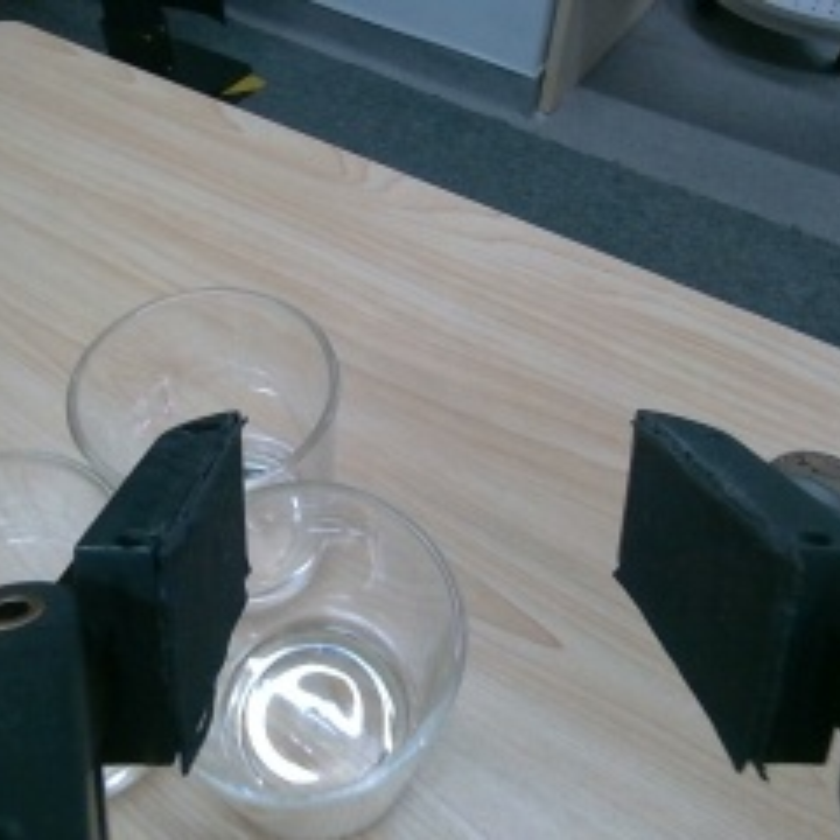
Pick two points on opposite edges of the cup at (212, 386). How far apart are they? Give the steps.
Physical size ≈ 7.2 cm
Edges: (71, 386), (337, 386)
Size in pixels = 337 − 71 = 266 px
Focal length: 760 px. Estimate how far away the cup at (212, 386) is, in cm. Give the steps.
Depth = focal length × physical size ÷ size in pixels = 760 × 7.2 ÷ 266 = 20.6 cm
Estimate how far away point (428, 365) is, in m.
0.321
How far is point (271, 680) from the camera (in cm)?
23.8
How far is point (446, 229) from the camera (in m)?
0.372
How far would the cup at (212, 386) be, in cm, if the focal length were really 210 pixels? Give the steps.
Depth = focal length × physical size ÷ size in pixels = 210 × 7.2 ÷ 266 = 5.7 cm
